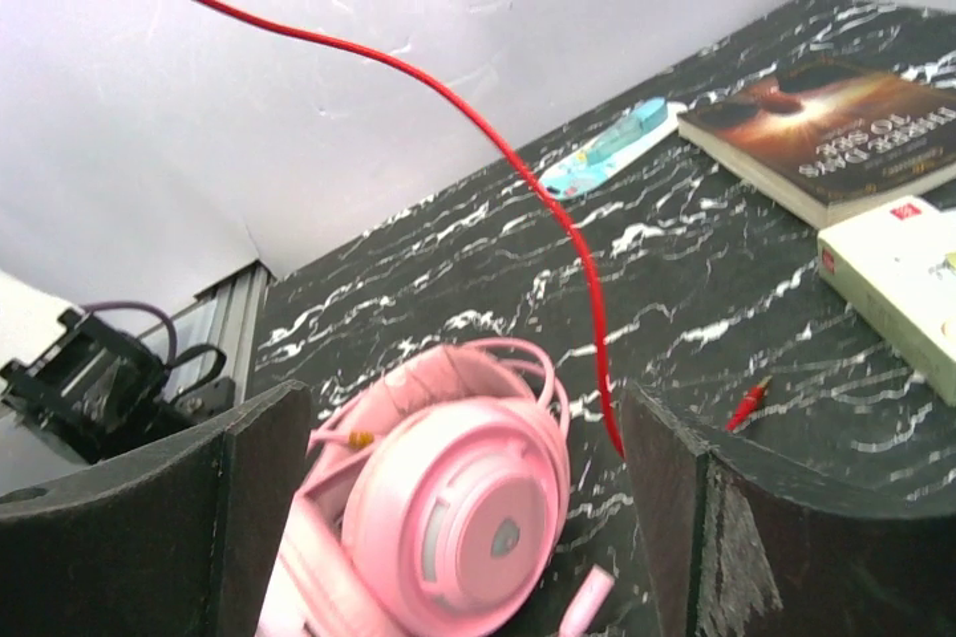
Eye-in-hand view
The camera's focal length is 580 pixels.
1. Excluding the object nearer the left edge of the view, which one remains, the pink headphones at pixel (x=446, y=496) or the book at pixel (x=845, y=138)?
the book
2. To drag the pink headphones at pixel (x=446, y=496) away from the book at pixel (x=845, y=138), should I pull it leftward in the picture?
yes
